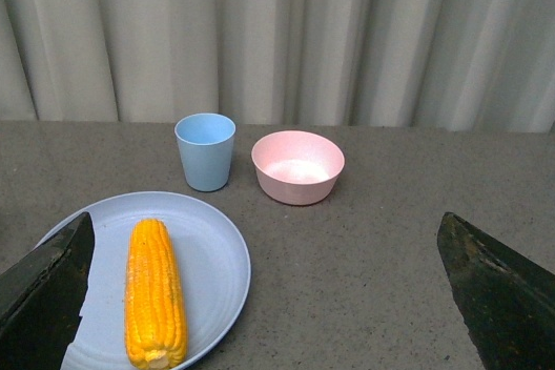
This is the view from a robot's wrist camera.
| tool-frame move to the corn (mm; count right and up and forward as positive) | -62, -232, 131 |
